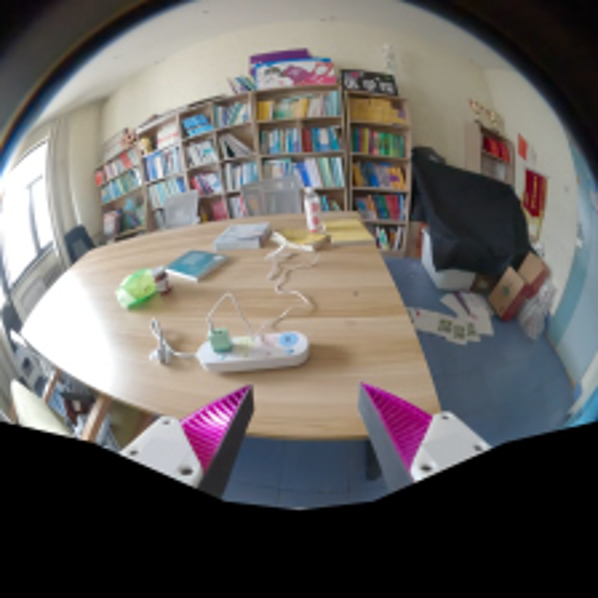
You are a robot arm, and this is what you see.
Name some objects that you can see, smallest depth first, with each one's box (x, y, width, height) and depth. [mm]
green plug adapter: [208, 328, 24, 24]; 436 mm
white power strip: [198, 331, 112, 40]; 456 mm
white cable: [150, 318, 45, 45]; 483 mm
green plastic bag: [115, 270, 43, 37]; 673 mm
blue book: [166, 251, 61, 29]; 830 mm
yellow book: [270, 230, 61, 21]; 893 mm
white bottle: [304, 187, 22, 45]; 908 mm
yellow book: [326, 219, 48, 27]; 988 mm
black cloth cover: [411, 150, 120, 125]; 1537 mm
wooden bookshelf: [344, 91, 67, 165]; 1619 mm
wooden bookshelf: [254, 85, 93, 126]; 1626 mm
gray chair: [240, 176, 62, 40]; 1704 mm
gray chair: [163, 190, 37, 40]; 2135 mm

